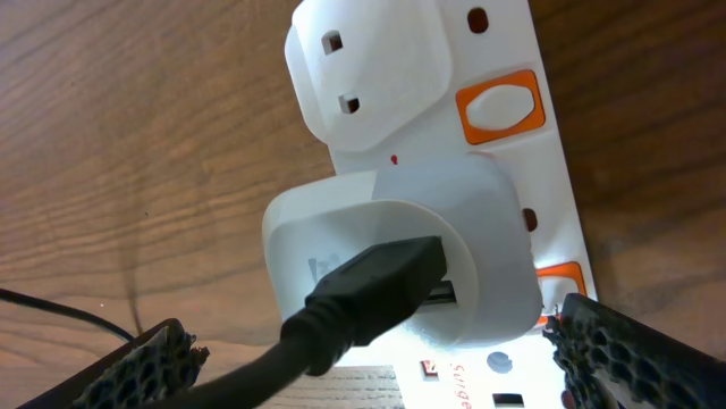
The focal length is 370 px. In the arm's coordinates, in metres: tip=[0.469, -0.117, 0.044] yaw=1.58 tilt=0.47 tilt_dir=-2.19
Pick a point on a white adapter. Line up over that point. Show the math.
White adapter: pixel (447, 199)
Where the gripper would land: (412, 272)
Offset right in the image: about 0.021 m
Offset up in the image: about 0.039 m
Image right, in the arm's axes = (cos(yaw), sin(yaw)) = (cos(1.58), sin(1.58)) = (-0.009, 1.000)
Image up, in the arm's axes = (-sin(yaw), cos(yaw)) = (-1.000, -0.009)
Move = offset right * image right + offset up * image up = 0.021 * (-0.009, 1.000) + 0.039 * (-1.000, -0.009) = (-0.039, 0.021) m
Goal = tip + move = (0.469, -0.117) + (-0.039, 0.021) = (0.430, -0.096) m
Length of the move = sqrt((-0.039)^2 + 0.021^2) = 0.044 m
Lined up before moving (within 0.02 m)? 0.044 >= 0.02, so no
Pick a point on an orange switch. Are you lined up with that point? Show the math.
Orange switch: pixel (500, 103)
Where the gripper would land: (412, 272)
Offset right in the image: about 0.030 m
Offset up in the image: about 0.061 m
Image right, in the arm's axes = (cos(yaw), sin(yaw)) = (cos(1.58), sin(1.58)) = (-0.009, 1.000)
Image up, in the arm's axes = (-sin(yaw), cos(yaw)) = (-1.000, -0.009)
Move = offset right * image right + offset up * image up = 0.030 * (-0.009, 1.000) + 0.061 * (-1.000, -0.009) = (-0.061, 0.029) m
Goal = tip + move = (0.469, -0.117) + (-0.061, 0.029) = (0.408, -0.088) m
Length of the move = sqrt((-0.061)^2 + 0.029^2) = 0.068 m
Lined up (within 0.02 m)? 0.068 >= 0.02, so no
